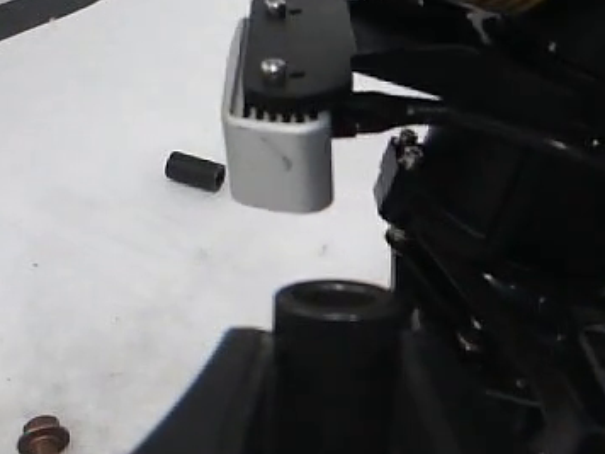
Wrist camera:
> Which one is deeper in the image, the spot at pixel (x=435, y=446) or the spot at pixel (x=592, y=128)?
The spot at pixel (x=592, y=128)
> Which one is deeper in the image, the spot at pixel (x=576, y=344) or the spot at pixel (x=174, y=330)?
The spot at pixel (x=174, y=330)
> Which one is deeper in the image, the spot at pixel (x=318, y=269) or the spot at pixel (x=4, y=441)?
The spot at pixel (x=318, y=269)
